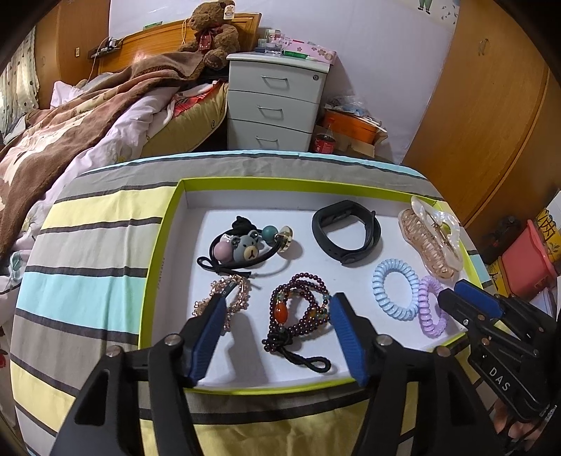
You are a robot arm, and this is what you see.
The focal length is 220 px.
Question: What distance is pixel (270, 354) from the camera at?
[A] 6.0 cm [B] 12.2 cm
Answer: B

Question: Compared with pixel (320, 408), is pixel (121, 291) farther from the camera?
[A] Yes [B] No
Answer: A

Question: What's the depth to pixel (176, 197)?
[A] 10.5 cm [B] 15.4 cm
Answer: B

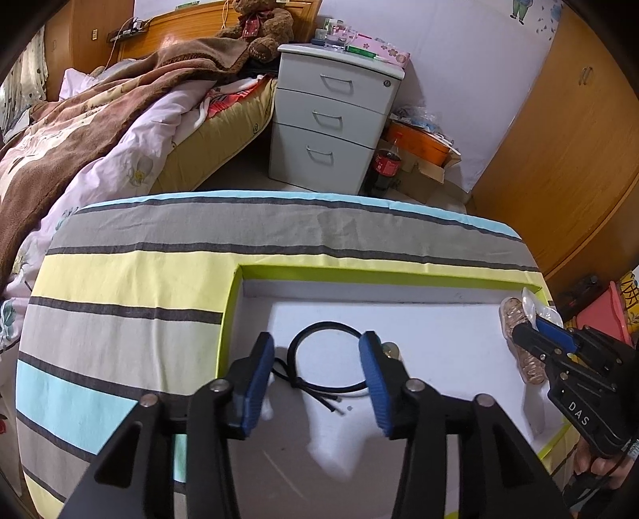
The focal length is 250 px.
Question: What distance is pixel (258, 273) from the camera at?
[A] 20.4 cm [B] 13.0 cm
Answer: B

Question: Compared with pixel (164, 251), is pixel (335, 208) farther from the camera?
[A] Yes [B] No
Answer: A

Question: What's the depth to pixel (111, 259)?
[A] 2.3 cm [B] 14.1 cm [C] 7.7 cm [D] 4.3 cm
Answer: B

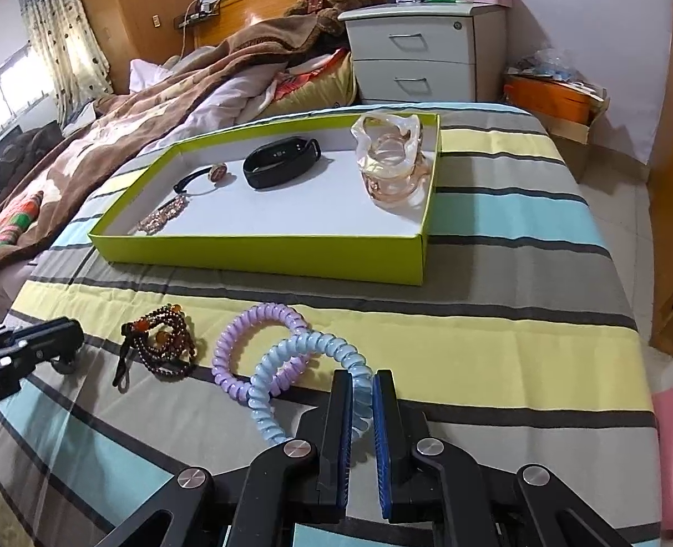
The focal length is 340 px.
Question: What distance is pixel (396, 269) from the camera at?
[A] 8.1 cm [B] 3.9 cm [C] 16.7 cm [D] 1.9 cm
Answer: C

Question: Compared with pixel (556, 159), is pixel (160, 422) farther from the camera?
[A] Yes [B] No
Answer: B

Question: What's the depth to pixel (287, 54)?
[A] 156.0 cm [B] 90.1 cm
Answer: B

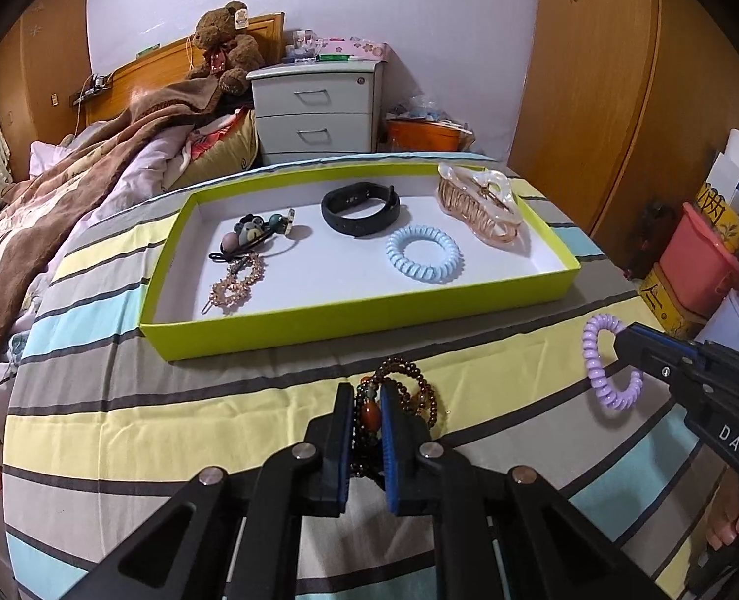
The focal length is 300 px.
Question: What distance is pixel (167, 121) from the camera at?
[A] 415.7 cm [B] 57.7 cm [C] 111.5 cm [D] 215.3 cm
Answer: B

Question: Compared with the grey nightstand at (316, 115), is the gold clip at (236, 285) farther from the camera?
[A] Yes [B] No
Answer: B

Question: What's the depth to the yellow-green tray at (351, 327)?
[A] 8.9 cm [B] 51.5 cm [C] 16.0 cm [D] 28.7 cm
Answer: C

